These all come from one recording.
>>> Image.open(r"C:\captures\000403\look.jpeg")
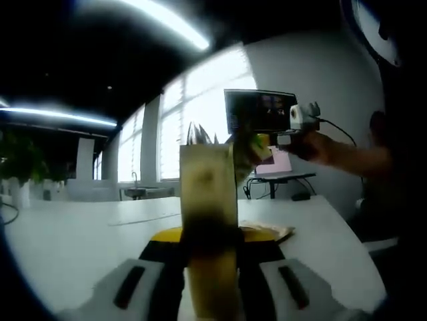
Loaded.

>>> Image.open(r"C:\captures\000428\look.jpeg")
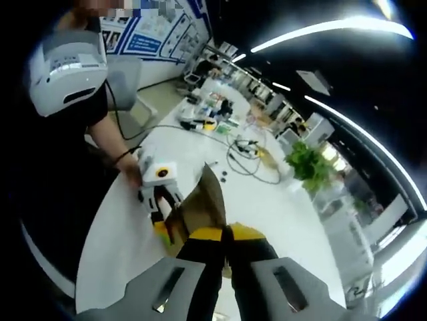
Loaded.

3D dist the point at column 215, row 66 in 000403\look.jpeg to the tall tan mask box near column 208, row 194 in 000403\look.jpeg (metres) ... 2.5
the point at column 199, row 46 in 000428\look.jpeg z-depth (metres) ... 4.1
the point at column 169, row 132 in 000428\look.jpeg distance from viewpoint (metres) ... 0.6
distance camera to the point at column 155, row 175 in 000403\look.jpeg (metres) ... 2.6
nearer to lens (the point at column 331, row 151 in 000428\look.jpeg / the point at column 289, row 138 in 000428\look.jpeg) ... point at column 289, row 138 in 000428\look.jpeg
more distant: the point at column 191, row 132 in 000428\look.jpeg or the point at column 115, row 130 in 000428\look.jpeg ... point at column 191, row 132 in 000428\look.jpeg
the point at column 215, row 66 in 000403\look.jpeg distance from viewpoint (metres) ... 1.9
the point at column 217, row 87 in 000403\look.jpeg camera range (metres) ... 1.9
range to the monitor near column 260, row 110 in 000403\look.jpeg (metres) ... 1.1
